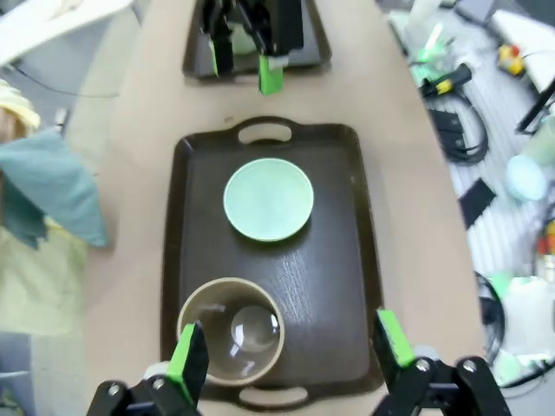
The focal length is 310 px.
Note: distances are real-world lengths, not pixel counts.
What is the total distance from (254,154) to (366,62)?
0.30 metres

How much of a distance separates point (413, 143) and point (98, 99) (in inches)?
83.63

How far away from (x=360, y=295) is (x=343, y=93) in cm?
34.9

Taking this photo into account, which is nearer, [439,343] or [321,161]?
[439,343]

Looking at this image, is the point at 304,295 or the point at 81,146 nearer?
the point at 304,295

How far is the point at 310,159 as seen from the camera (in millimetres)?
476

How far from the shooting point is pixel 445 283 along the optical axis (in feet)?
1.31

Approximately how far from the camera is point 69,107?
1851 millimetres

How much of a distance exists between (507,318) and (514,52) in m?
0.78

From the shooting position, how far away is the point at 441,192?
448 millimetres

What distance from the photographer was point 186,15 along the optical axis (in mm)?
658

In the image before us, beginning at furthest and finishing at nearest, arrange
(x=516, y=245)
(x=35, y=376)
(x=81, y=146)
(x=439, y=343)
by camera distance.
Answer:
(x=81, y=146) > (x=35, y=376) > (x=516, y=245) > (x=439, y=343)

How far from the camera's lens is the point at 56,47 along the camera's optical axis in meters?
2.21

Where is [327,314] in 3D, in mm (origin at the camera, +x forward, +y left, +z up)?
(391, -66, -132)

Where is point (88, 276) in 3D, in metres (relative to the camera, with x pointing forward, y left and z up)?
(0.429, 0.297, -0.101)

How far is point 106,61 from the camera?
2.01 m

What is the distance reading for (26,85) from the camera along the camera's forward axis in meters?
2.02

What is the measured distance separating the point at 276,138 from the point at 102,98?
1.94 meters

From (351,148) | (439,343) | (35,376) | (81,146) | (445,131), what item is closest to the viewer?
(439,343)

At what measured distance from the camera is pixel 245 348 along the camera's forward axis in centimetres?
37.6

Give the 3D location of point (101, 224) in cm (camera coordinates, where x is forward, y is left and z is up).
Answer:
(41.5, 26.0, -1.8)

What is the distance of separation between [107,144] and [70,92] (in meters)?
2.04
